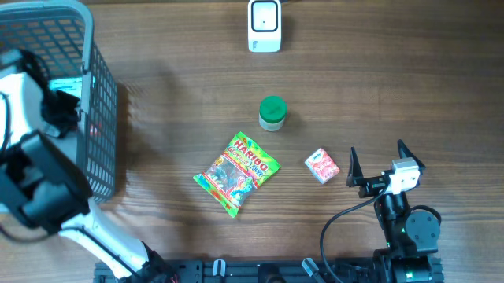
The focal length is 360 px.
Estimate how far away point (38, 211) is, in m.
0.500
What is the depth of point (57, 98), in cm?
73.6
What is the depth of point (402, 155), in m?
0.736
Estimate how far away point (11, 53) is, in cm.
68.2
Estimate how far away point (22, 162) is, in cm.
50.3
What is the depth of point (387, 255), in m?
0.649
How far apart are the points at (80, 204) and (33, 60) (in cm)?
37.1
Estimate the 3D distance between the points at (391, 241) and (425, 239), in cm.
8.7
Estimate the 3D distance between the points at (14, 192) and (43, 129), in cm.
33.1
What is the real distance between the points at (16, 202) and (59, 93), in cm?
37.8
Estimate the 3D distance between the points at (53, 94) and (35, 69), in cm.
7.6
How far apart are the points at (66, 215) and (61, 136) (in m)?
0.293
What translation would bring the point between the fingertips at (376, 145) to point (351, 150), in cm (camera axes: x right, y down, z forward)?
-5.1, 1.1, -0.2
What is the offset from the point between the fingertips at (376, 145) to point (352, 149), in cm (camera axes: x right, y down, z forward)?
-5.1, 0.9, -0.9
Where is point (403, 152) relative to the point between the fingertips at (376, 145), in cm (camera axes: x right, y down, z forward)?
5.5, 1.4, -0.3
